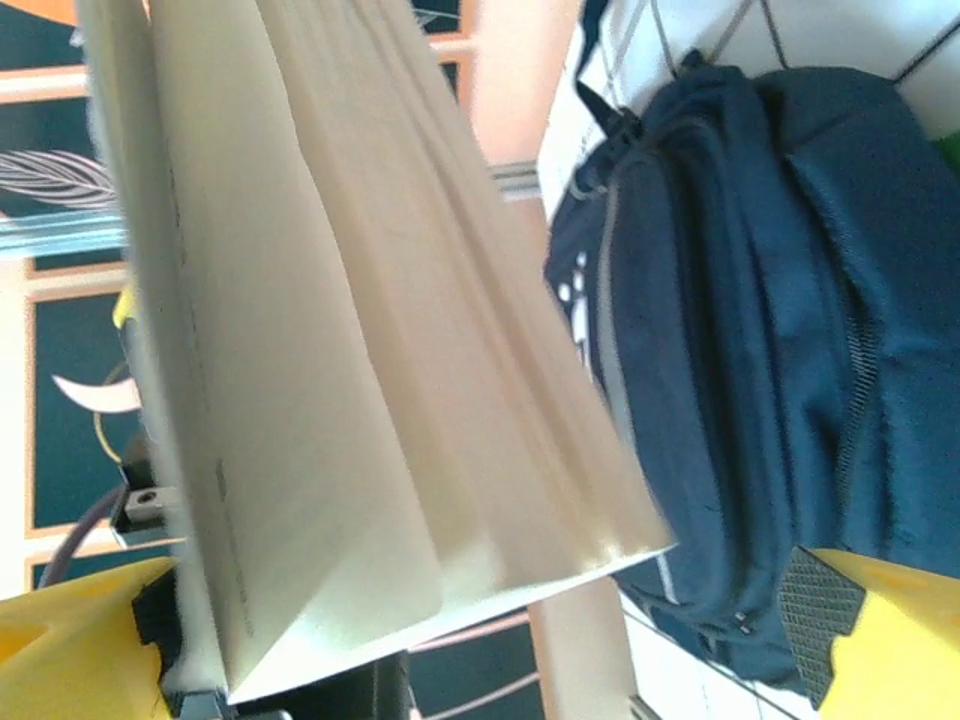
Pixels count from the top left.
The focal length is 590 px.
(1) Does the hand's line of travel pass the book at a distance of 1.8 cm or less? True or false?
Solution: False.
(2) the bag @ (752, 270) less than 7.3 cm from the end effector fingertips
True or false?
Solution: False.
